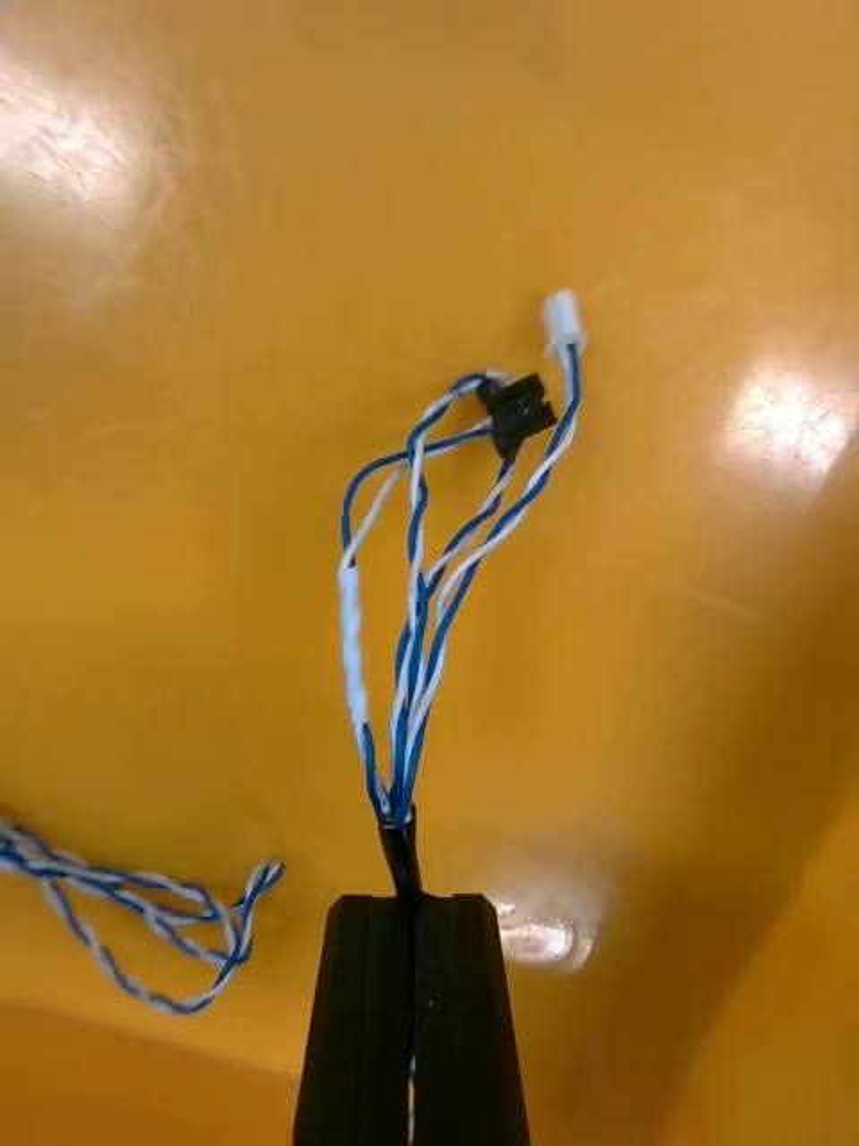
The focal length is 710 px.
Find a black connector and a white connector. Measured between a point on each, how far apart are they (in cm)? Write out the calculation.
Black connector: at (518, 412), depth: about 11.4 cm
White connector: at (561, 323), depth: about 11.4 cm
Difference in the image plane: about 1.6 cm
Depth difference = 11.4 - 11.4 = 0.0 cm
Total distance = sqrt(difference in the image plane^2 + depth difference^2) = sqrt(1.6^2 + 0.0^2) = 1.6 cm
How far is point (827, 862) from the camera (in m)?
0.139
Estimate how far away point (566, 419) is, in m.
0.119
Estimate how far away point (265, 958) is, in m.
0.146
